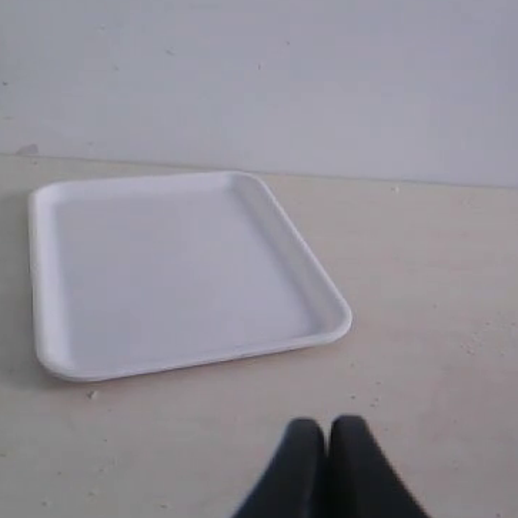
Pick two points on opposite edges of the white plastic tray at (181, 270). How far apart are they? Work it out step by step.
Actual size ≈ 19.7 cm
Edge pixels: (33, 284), (319, 265)
Size in the image = √((319 − 33)² + (284 − 265)²) = 287 px
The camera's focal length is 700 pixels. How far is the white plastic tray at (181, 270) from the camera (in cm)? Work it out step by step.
Distance = focal length × actual size / size in the image = 700 × 19.7 / 287 = 48.0 cm
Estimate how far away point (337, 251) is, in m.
0.56
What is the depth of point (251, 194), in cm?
62.8
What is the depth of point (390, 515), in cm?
8.5
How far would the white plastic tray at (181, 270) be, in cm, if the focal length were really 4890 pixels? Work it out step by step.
Distance = focal length × actual size / size in the image = 4890 × 19.7 / 287 = 335.7 cm
